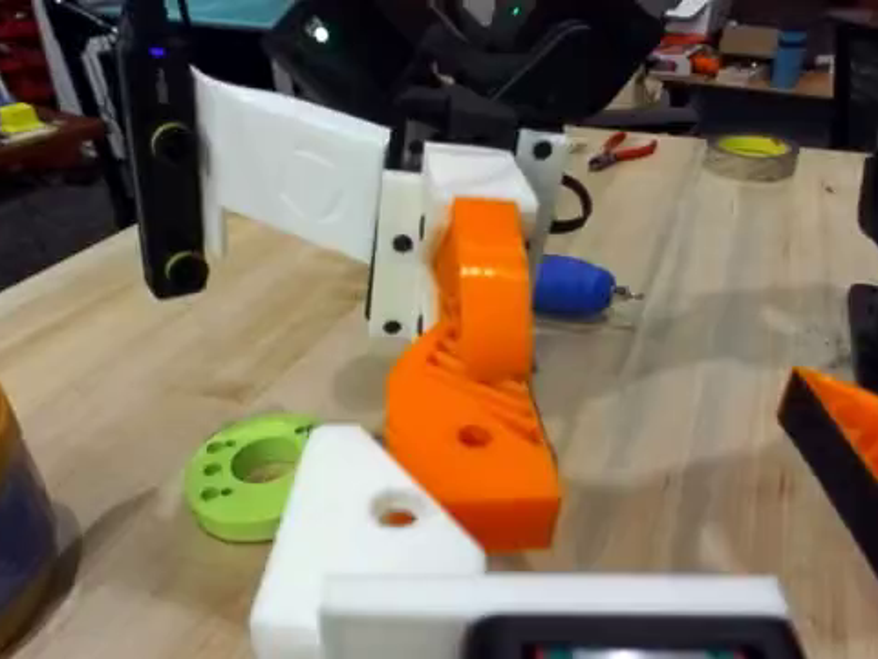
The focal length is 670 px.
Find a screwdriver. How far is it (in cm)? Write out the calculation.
Pixel: (577, 290)
Edges: (583, 316), (592, 264)
Apparent size = sqrt((592 - 583)^2 + (316 - 264)^2) = 53 px
Real size: about 4.1 cm
Distance from the camera = focal length * real size / apparent size = 670 * 4.1 / 53 = 51.8 cm
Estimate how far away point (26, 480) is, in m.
0.302
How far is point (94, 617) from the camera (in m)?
0.321
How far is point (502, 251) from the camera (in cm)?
17.5
